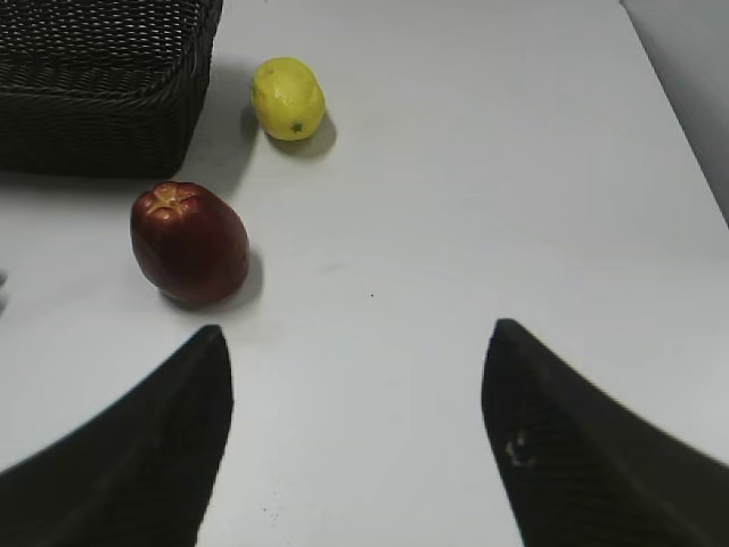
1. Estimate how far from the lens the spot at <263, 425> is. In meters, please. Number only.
0.347
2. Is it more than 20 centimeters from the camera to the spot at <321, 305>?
yes
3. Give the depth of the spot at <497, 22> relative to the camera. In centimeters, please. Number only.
60.5
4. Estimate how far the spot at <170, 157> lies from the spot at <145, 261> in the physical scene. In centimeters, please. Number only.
12.5
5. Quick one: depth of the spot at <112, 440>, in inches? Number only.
2.9
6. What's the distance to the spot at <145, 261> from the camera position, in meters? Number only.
0.364
